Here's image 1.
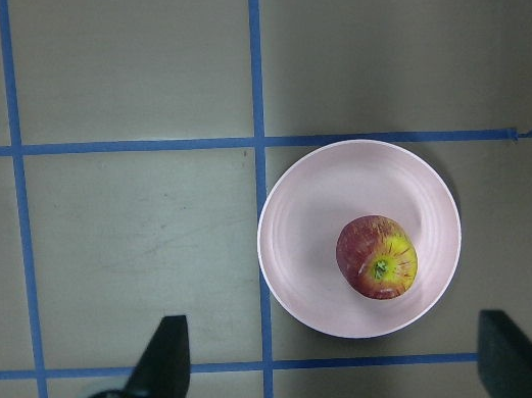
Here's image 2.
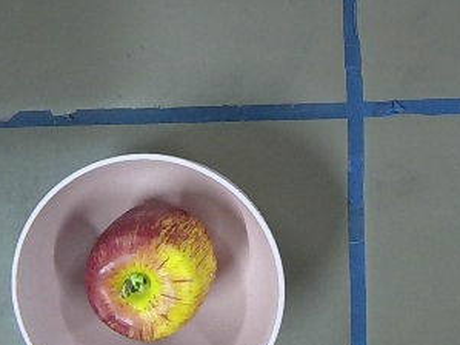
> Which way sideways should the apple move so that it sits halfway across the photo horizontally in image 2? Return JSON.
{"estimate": "right"}
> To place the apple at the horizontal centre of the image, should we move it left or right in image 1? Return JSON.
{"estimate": "left"}
